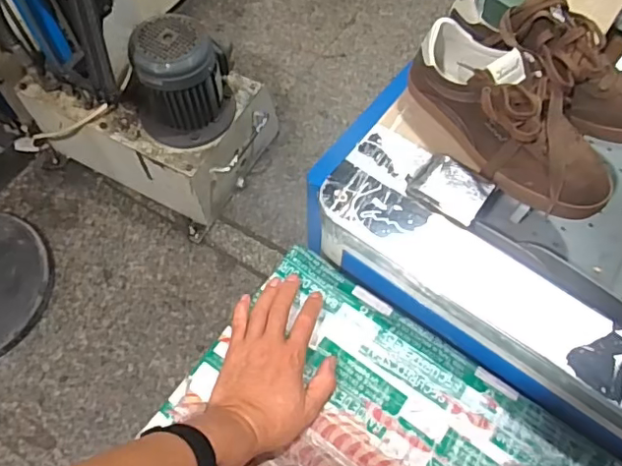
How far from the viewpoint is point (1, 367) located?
1.284 metres

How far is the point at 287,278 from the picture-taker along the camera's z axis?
62.6 centimetres

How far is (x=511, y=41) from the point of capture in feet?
1.950

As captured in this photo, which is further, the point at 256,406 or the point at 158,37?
the point at 158,37

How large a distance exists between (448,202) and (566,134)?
138mm

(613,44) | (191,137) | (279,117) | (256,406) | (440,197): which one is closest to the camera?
(256,406)

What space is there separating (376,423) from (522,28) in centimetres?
44.9

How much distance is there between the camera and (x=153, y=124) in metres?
1.271

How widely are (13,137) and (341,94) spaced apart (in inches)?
35.79

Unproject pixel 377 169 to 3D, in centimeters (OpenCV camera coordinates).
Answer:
(7.6, -7.3, 61.6)

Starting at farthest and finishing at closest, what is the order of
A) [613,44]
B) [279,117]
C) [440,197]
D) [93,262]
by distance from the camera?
[279,117] > [93,262] > [613,44] > [440,197]

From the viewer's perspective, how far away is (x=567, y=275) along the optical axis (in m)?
0.572

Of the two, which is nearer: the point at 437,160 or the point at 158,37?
the point at 437,160

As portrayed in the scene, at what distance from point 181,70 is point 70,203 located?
56.9cm

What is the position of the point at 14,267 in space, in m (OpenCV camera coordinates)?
(-0.698, 0.080, 1.345)

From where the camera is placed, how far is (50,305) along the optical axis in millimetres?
1345

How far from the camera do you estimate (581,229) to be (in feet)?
2.138

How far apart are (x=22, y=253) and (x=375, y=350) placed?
107.7 cm

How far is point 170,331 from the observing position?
132.0 cm

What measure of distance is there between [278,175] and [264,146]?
0.092 m

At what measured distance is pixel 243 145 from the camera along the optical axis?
4.300ft

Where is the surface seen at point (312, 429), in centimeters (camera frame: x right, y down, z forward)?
(0.3, 19.9, 56.9)

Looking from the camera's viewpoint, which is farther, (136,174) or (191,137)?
(136,174)
